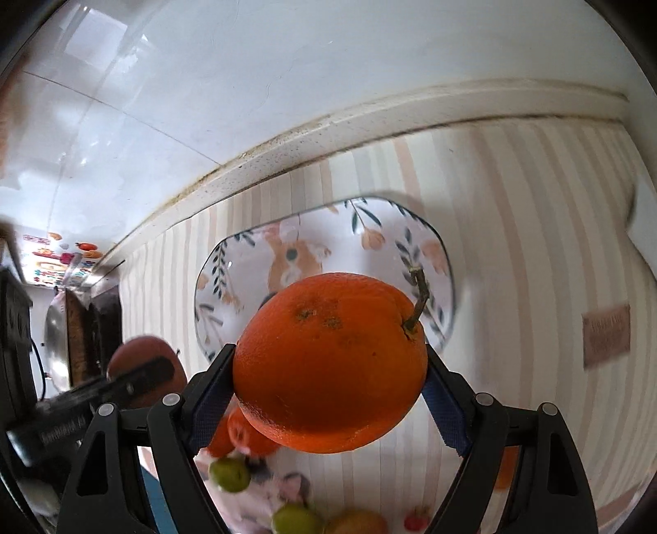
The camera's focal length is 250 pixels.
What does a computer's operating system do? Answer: It manages the hardware and lets other programs run.
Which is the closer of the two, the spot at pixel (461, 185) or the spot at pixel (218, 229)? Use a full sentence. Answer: In the comparison between the spot at pixel (461, 185) and the spot at pixel (218, 229), the closer to the camera is the spot at pixel (461, 185).
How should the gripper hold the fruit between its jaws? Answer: Gently, without squeezing too hard
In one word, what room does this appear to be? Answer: Kitchen
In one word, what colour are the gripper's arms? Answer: Black
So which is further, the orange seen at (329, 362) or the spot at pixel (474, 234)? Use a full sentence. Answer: Of the orange seen at (329, 362) and the spot at pixel (474, 234), the one farther from the camera is the spot at pixel (474, 234).
